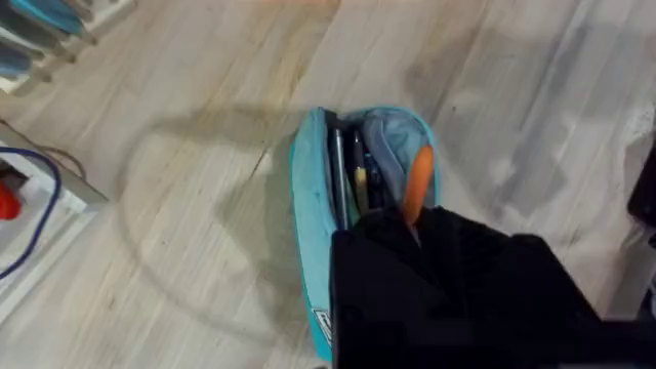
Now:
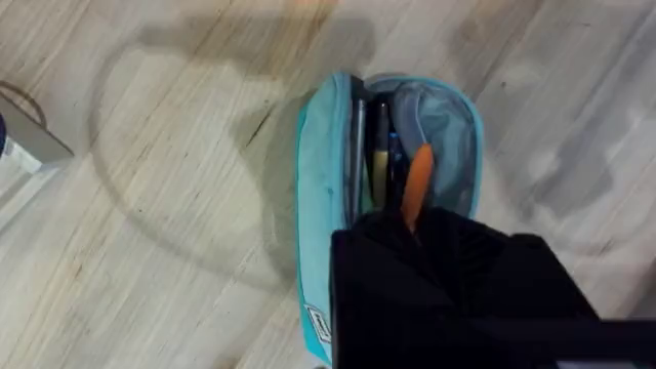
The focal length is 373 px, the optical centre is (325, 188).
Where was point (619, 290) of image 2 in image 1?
[597, 277]
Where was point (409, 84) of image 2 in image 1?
[373, 112]
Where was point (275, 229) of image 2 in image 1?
[279, 248]
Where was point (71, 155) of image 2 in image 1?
[106, 200]
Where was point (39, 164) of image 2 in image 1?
[85, 205]
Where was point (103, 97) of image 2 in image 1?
[131, 152]
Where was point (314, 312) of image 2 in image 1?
[320, 313]
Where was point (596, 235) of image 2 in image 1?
[562, 227]
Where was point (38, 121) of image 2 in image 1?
[79, 175]
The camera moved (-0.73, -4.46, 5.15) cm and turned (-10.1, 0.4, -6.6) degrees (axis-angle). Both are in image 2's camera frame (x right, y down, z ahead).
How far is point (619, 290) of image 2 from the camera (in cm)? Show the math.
Match in image 1: (597, 277)
Lens distortion: small
Corrected for the turn = (597, 277) rotated by (10.1, -0.4, 6.6) degrees = (576, 239)
Disparity in y = 239 − 290 = -51 px
Pixels from centre = 239 − 188 = 51 px
Depth = (focal length × move down − pixels from centre × move ahead) ÷ disparity = (373 × (-4.46) − 51 × 5.15) ÷ (-51) = (-1663.58 − 262.65) ÷ (-51) = -1926.23 ÷ (-51) = 37.8 cm
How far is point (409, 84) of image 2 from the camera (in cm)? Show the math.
Match in image 1: (373, 112)
Lens distortion: small
Corrected for the turn = (373, 112) rotated by (10.1, -0.4, 6.6) degrees = (386, 47)
Disparity in y = 47 − 84 = -37 px
Pixels from centre = 47 − 188 = -141 px
Depth = (focal length × move down − pixels from centre × move ahead) ÷ disparity = (373 × (-4.46) − (-141) × 5.15) ÷ (-37) = (-1663.58 − (-726.15)) ÷ (-37) = -937.43 ÷ (-37) = 25.3 cm
